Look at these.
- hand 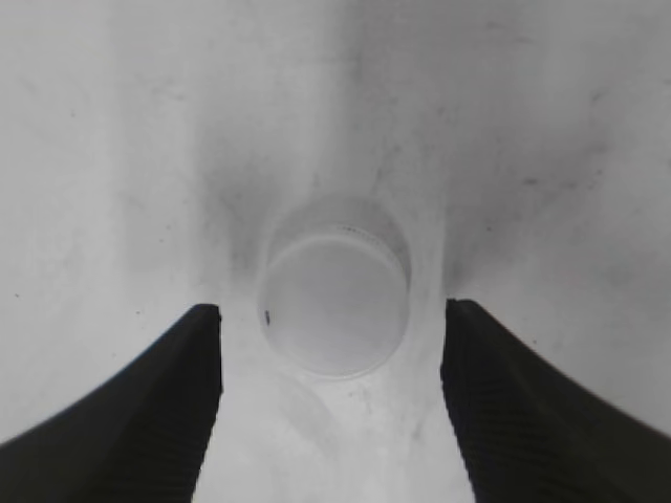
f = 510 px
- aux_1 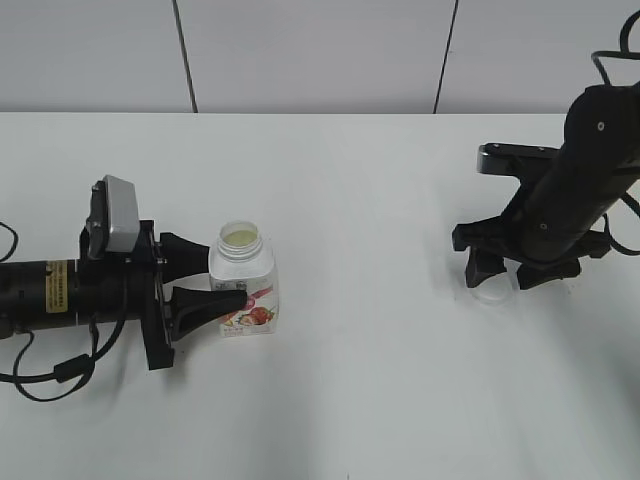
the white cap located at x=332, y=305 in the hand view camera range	13.9 cm
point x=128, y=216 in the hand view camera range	14.1 cm
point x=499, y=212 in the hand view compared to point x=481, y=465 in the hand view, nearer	point x=481, y=465 in the hand view
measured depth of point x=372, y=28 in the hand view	12.2 cm
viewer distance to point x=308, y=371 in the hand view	14.5 cm
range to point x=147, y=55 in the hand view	13.0 cm
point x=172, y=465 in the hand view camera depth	8.9 cm
